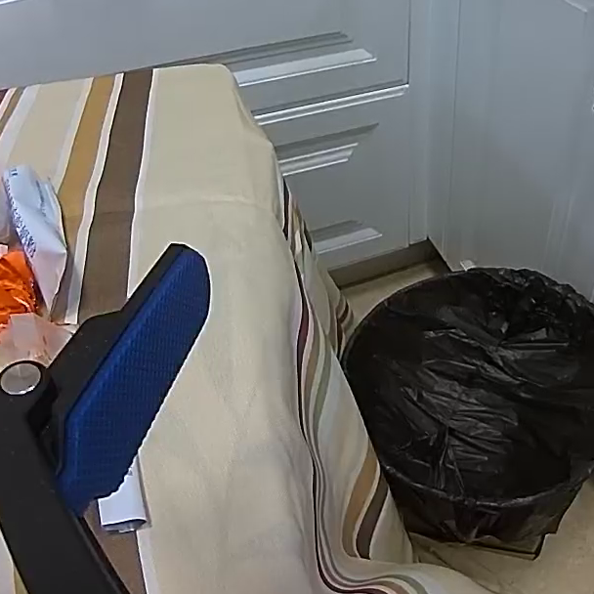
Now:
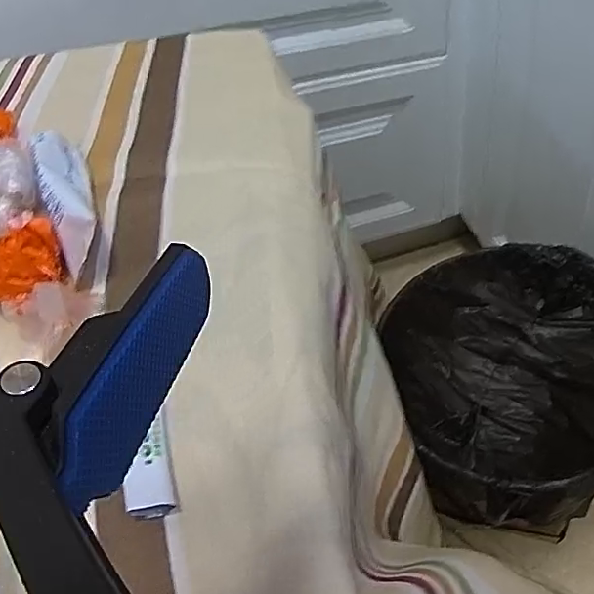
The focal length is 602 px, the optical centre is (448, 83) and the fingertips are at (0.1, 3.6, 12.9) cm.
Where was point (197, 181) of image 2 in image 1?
[164, 214]
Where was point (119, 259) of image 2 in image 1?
[90, 291]
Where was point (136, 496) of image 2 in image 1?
[110, 511]
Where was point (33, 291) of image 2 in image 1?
[9, 321]
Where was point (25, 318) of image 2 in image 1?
[2, 347]
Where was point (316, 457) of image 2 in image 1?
[277, 477]
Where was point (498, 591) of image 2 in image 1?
out of view
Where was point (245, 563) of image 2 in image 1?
[211, 574]
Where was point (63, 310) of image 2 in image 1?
[38, 339]
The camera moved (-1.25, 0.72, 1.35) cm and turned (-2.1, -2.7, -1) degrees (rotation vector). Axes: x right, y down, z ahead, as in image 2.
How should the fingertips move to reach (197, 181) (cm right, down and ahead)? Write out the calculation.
Match in image 1: (164, 214)
Lens distortion: too large to triangulate
Depth ~ 33.8 cm
Right of the camera ~ -15.2 cm
Down from the camera ~ 5.9 cm
Offset = (right, down, depth) - fingertips = (-15.2, 5.9, 33.8) - (0.1, 3.6, 12.9) = (-15.3, 2.3, 20.9) cm
If I closed now, would that point be between the fingertips? no
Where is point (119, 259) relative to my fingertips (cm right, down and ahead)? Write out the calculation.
Match in image 1: (90, 291)
Lens distortion: too large to triangulate
Depth ~ 27.6 cm
Right of the camera ~ -17.6 cm
Down from the camera ~ 9.4 cm
Offset = (right, down, depth) - fingertips = (-17.6, 9.4, 27.6) - (0.1, 3.6, 12.9) = (-17.7, 5.8, 14.7) cm
If I closed now, would that point be between the fingertips? no
